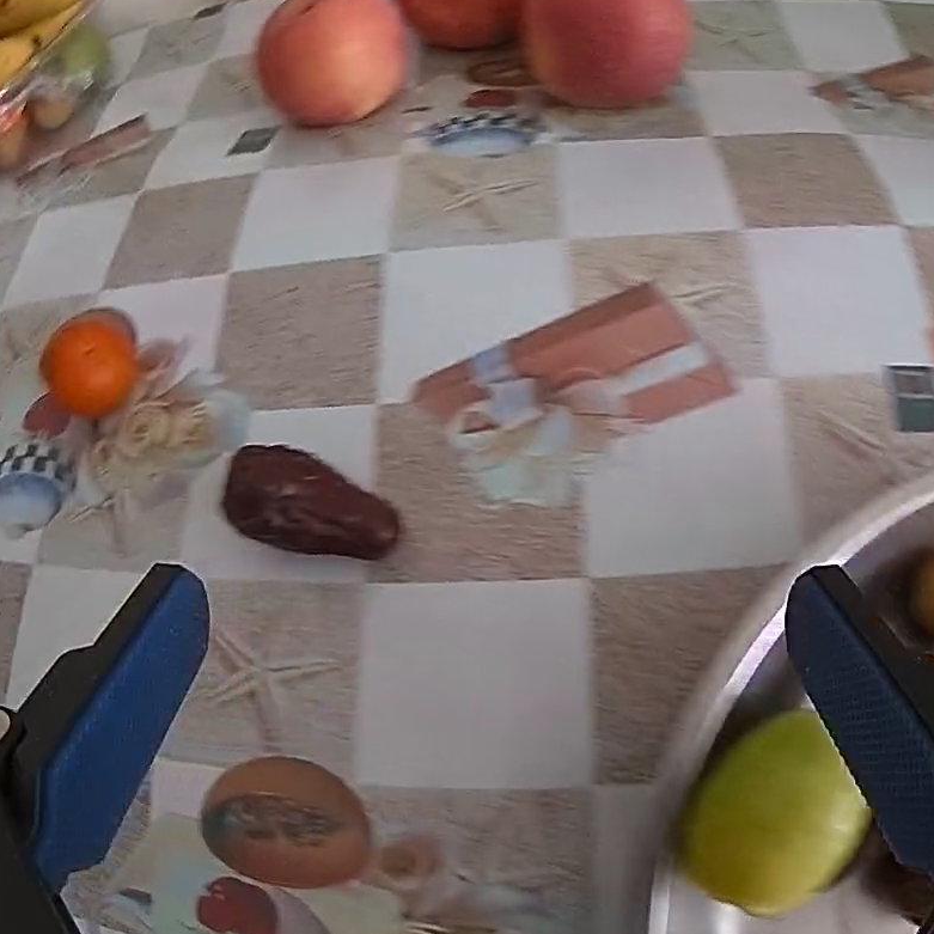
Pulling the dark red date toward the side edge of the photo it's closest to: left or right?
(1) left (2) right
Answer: (1) left
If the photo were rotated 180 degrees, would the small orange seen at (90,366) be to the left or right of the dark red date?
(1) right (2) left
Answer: (1) right
